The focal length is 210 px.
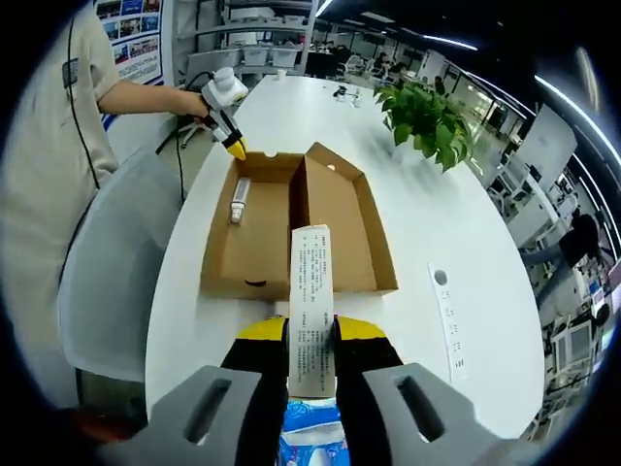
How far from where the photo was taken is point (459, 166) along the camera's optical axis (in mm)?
797

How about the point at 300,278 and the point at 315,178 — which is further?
the point at 315,178

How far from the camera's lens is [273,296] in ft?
0.97

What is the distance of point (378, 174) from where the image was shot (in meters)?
0.58

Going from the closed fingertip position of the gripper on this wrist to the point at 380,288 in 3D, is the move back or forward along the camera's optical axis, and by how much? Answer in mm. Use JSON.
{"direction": "forward", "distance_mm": 216}

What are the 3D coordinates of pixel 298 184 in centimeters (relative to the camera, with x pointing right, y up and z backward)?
(-2.8, 9.8, -44.1)

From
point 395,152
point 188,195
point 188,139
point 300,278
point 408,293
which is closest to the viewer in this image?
point 300,278

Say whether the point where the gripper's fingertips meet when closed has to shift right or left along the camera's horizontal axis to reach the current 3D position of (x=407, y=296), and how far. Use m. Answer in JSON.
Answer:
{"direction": "right", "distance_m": 0.179}

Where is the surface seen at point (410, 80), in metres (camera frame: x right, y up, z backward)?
(2.796, 4.199, -4.090)

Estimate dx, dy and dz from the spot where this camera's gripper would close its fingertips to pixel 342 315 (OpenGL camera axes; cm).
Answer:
(4.1, -9.0, -19.7)

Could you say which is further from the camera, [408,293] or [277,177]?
[277,177]

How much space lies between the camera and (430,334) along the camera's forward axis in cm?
31.5

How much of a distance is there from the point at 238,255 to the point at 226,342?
0.16 meters

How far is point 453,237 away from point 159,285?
0.72 meters

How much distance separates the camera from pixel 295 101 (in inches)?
34.76

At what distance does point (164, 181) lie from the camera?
0.37 metres

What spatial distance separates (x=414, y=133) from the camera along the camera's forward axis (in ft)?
1.68

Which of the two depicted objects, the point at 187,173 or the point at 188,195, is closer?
the point at 188,195

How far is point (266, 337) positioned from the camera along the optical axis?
0.286 feet

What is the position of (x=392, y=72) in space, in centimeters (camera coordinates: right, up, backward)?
(237.5, 460.6, -432.0)

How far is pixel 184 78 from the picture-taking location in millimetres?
1487

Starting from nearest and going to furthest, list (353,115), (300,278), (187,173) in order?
(300,278), (353,115), (187,173)

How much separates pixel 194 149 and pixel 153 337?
6.768ft

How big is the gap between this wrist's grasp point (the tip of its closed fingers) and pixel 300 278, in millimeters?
31

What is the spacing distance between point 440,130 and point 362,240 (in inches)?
15.62

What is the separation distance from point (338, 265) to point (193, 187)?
0.39 metres

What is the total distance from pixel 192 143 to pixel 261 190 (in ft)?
6.54
